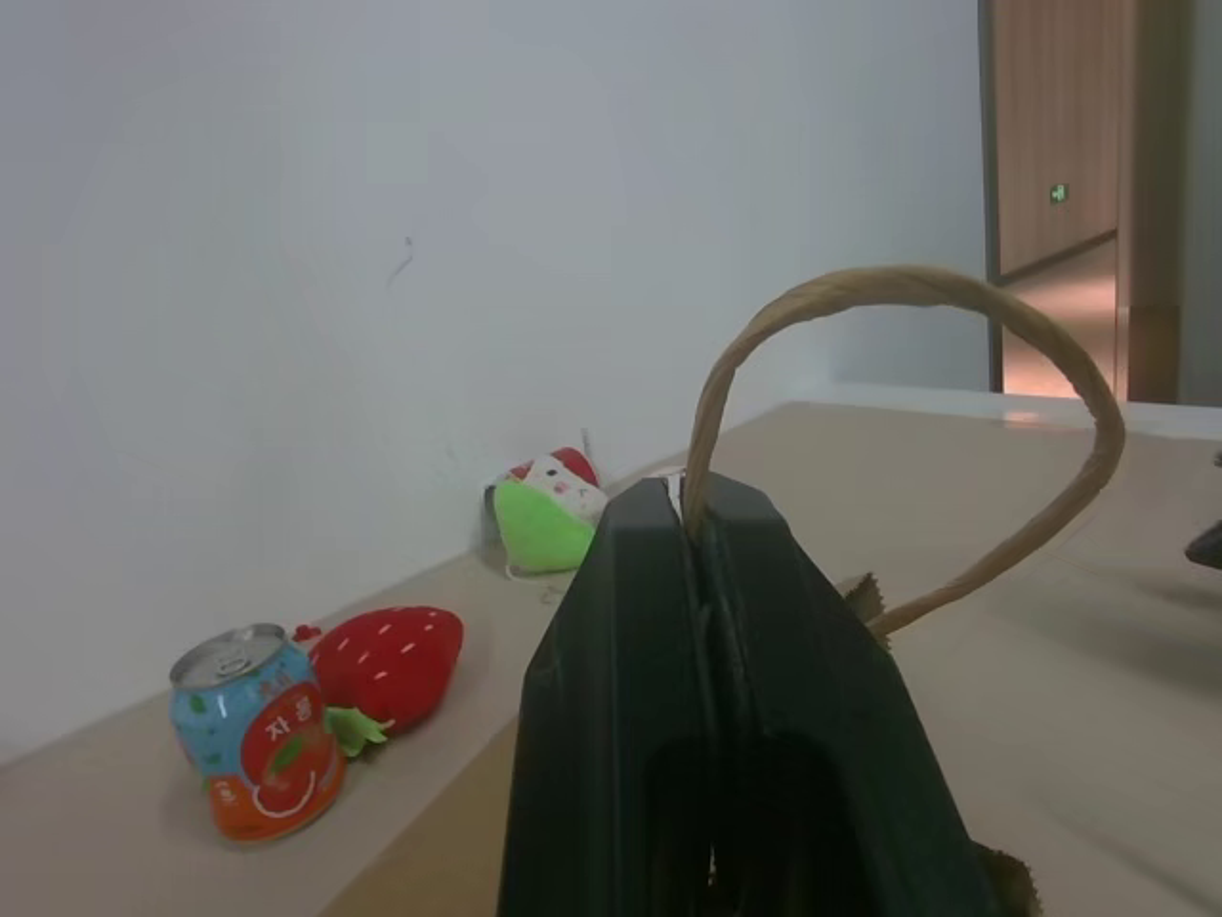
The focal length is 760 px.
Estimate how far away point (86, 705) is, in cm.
48.2
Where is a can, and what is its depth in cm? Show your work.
Location: (249, 698)
Edge pixels: (217, 638), (298, 826)
Apparent size = sqrt((298 - 217)^2 + (826 - 638)^2) = 205 px
Physical size ≈ 10.2 cm
Distance from the camera = focal length * physical size / apparent size = 760 * 10.2 / 205 = 37.8 cm
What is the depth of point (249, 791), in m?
0.345
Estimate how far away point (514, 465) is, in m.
0.670
